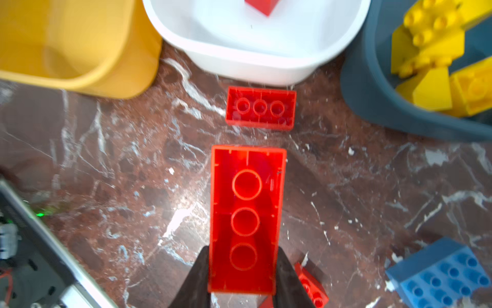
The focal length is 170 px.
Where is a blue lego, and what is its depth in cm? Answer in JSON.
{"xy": [438, 272], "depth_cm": 14.8}
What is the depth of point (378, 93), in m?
0.115
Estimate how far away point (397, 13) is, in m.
0.169
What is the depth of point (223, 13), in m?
0.188
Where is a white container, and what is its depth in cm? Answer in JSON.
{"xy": [255, 58], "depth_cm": 11.9}
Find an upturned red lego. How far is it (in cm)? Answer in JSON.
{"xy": [260, 108], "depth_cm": 16.8}
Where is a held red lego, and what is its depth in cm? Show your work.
Position in the image: (246, 221)
Opposite edges: (210, 218), (279, 221)
Apparent size = sqrt((279 - 210)^2 + (221 - 218)^2) = 69 px
True size ≈ 3.0 cm
Depth = focal length * true size / apparent size = 170 * 3.0 / 69 = 7.4 cm
